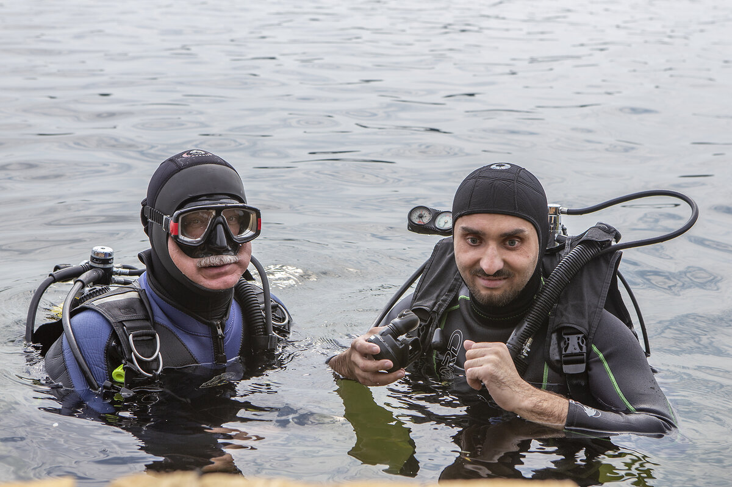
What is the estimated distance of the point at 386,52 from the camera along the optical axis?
16594 millimetres

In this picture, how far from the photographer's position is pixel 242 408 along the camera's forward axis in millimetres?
3998

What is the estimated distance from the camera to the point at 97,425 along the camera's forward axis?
3.68 metres

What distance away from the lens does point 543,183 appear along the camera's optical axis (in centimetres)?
902

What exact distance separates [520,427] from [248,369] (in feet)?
5.09

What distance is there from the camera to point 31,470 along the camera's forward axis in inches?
135

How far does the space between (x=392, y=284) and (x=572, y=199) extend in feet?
9.64

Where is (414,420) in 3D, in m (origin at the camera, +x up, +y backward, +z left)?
(-0.91, -3.97, -0.25)

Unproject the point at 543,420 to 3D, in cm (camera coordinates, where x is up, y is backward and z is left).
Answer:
(-80, -349, -80)

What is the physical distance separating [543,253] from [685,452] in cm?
118

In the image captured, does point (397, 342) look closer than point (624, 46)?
Yes

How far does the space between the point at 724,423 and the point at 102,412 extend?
3.27 meters

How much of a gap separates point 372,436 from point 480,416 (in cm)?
56

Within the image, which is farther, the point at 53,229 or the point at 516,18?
the point at 516,18

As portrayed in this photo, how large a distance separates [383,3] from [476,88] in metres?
12.9

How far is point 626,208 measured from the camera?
337 inches

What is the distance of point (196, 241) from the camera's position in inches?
149

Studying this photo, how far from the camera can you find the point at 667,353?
17.2 ft

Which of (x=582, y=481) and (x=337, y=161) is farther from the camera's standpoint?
(x=337, y=161)

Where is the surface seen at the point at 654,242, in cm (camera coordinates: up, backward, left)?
(1, -385, -144)

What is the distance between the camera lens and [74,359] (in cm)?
369

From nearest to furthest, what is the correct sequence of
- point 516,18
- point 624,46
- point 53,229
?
point 53,229 → point 624,46 → point 516,18

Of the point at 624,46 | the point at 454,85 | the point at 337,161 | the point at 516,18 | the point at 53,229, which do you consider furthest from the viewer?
the point at 516,18
